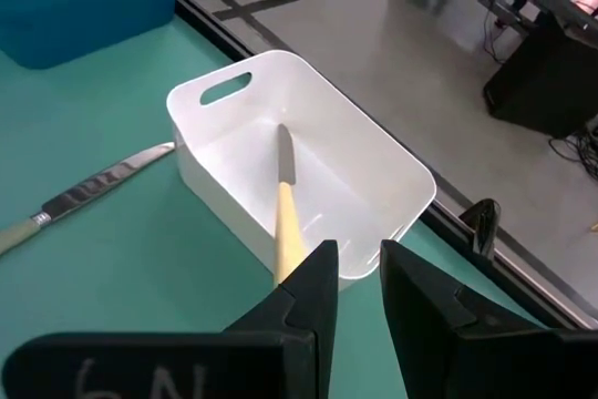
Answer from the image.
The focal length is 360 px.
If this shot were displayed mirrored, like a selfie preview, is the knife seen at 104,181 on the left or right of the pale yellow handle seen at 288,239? right
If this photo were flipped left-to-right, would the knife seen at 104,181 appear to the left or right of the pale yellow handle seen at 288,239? right
